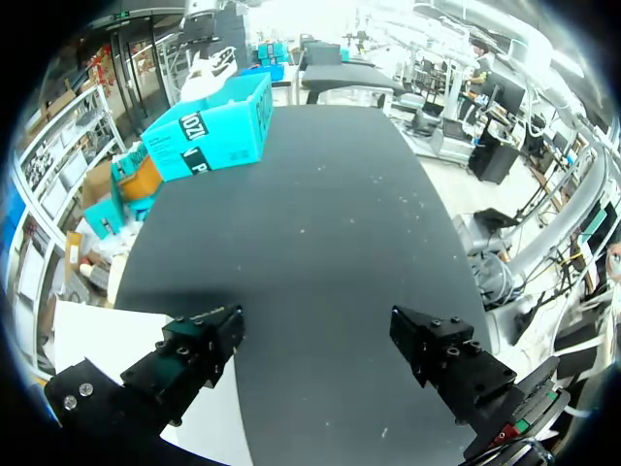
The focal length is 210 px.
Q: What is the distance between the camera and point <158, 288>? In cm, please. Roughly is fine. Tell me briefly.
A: The estimated depth of point <158, 288> from the camera is 27 cm.
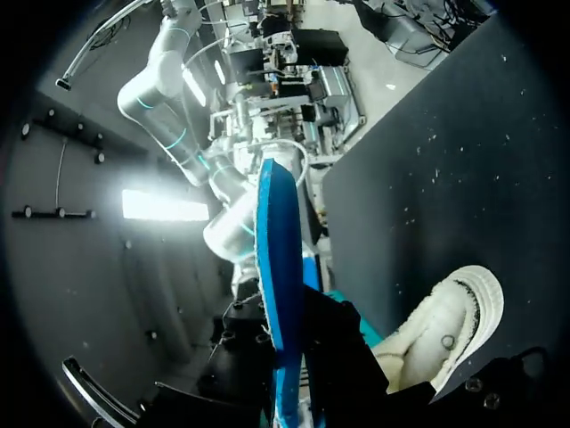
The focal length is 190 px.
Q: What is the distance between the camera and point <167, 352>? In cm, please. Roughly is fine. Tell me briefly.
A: The estimated depth of point <167, 352> from the camera is 231 cm.
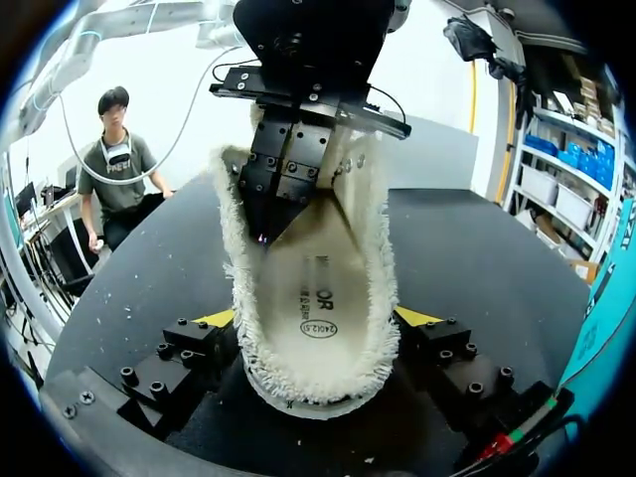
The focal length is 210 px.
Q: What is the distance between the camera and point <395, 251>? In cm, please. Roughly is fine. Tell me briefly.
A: The estimated depth of point <395, 251> from the camera is 19 cm.
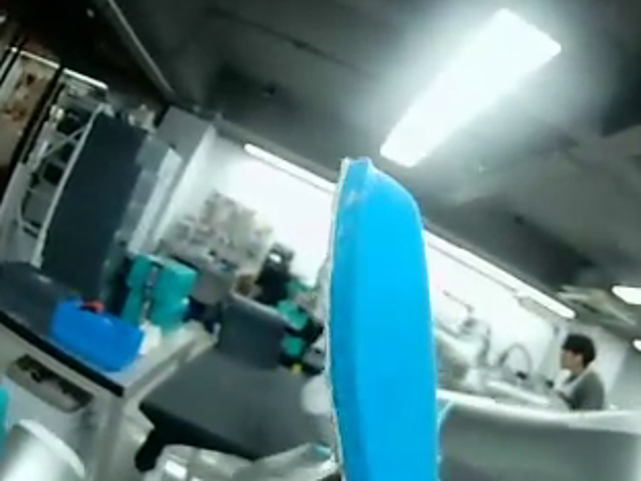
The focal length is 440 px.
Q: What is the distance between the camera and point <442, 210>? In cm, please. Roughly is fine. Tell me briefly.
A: The estimated depth of point <442, 210> from the camera is 519 cm.
